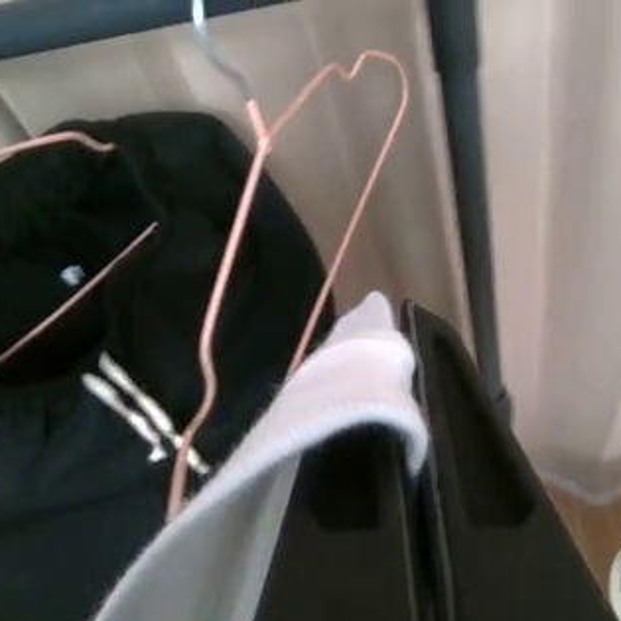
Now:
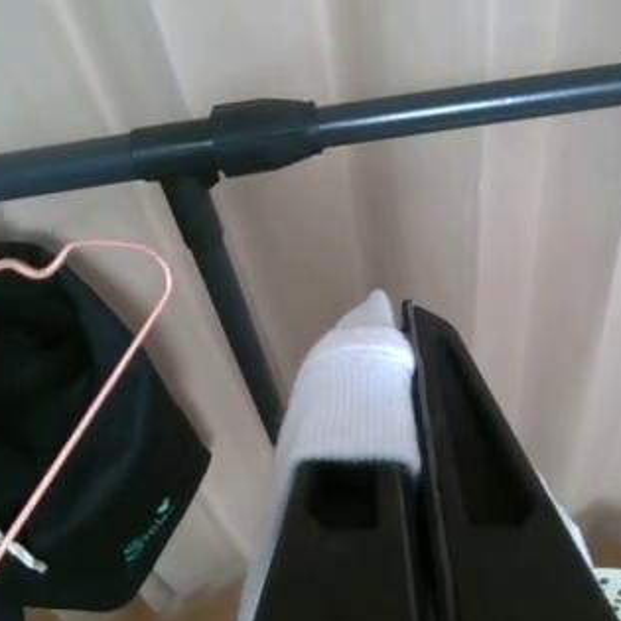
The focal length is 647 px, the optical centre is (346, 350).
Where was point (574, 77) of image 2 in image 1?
out of view
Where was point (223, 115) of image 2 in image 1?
out of view
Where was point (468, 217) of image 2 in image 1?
out of view
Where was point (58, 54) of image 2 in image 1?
out of view
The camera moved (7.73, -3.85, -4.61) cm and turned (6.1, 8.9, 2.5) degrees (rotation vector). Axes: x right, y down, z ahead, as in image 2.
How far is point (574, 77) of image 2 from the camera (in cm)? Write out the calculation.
Same point in image 1: out of view, so can't triangulate
Estimated depth ≈ 29.1 cm
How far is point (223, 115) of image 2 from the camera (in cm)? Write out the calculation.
Same point in image 1: out of view, so can't triangulate
Estimated depth ≈ 31.2 cm
